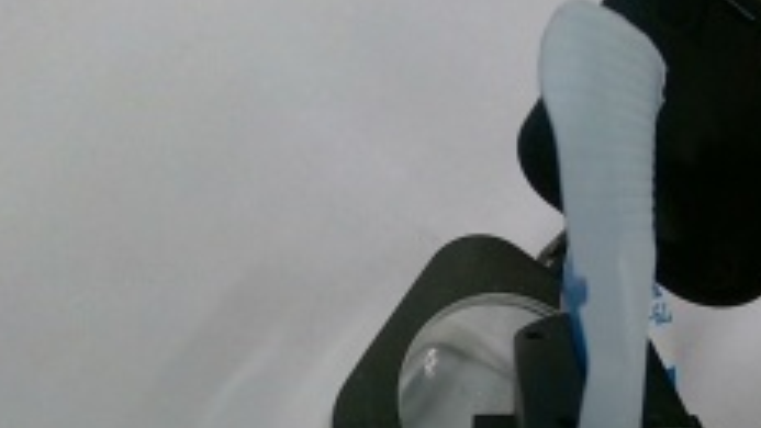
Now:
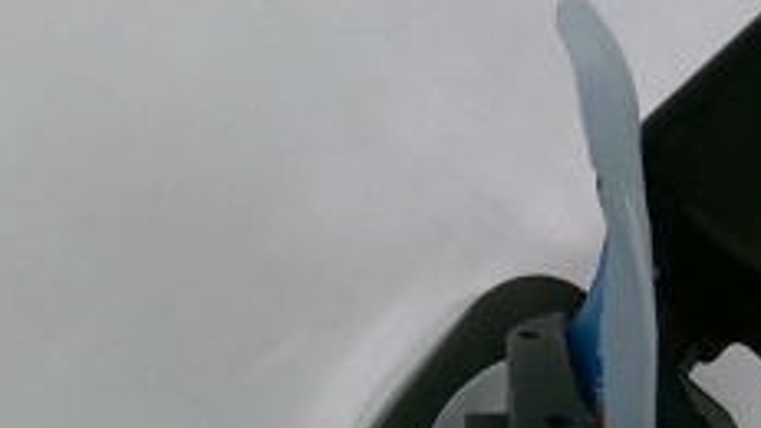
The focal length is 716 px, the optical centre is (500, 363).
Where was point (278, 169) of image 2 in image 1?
[243, 213]
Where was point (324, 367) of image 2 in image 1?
[291, 377]
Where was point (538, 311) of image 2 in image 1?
[480, 261]
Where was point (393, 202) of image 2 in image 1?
[344, 236]
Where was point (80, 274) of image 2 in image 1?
[66, 307]
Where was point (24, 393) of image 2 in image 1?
[10, 415]
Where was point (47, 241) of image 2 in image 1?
[36, 280]
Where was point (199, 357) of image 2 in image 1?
[176, 374]
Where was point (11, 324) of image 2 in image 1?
out of view
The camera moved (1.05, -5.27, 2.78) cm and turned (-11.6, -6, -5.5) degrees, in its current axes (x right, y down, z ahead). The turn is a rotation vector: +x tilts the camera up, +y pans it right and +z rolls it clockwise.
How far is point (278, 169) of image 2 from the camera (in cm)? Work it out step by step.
Same point in image 1: (243, 213)
Lens distortion: small
Corrected for the turn = (243, 213) rotated by (11.6, 6, 5.5) degrees = (334, 38)
Parallax in y = 38 − 169 = -131 px
Pixels from centre = 38 − 363 = -325 px
Depth = (focal length × move down − pixels from centre × move ahead) ÷ parallax = (716 × (-5.27) − (-325) × 2.78) ÷ (-131) = (-3773.32 − (-903.5)) ÷ (-131) = -2869.82 ÷ (-131) = 21.9 cm
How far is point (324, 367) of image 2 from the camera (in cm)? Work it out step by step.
Same point in image 1: (291, 377)
Lens distortion: small
Corrected for the turn = (291, 377) rotated by (11.6, 6, 5.5) degrees = (374, 216)
Parallax in y = 216 − 367 = -151 px
Pixels from centre = 216 − 363 = -147 px
Depth = (focal length × move down − pixels from centre × move ahead) ÷ parallax = (716 × (-5.27) − (-147) × 2.78) ÷ (-151) = (-3773.32 − (-408.66)) ÷ (-151) = -3364.66 ÷ (-151) = 22.3 cm
